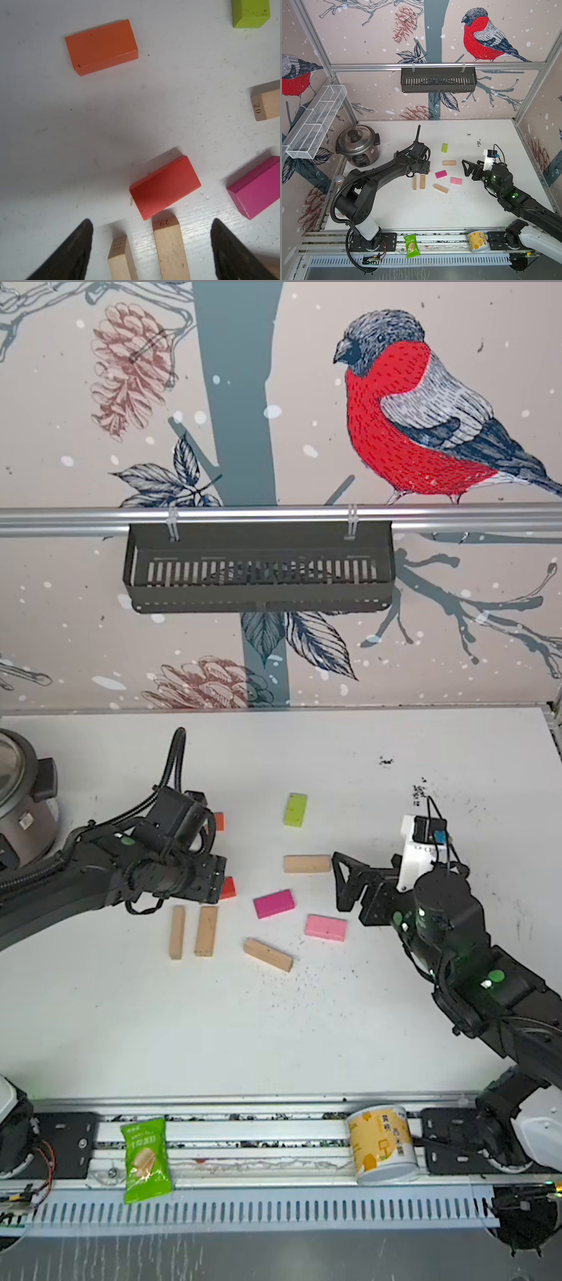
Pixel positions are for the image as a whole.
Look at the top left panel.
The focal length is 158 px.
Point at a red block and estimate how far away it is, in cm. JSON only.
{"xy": [165, 186], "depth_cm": 14.3}
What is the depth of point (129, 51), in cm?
14.3
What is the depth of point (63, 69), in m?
0.154
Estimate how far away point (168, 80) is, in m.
0.159
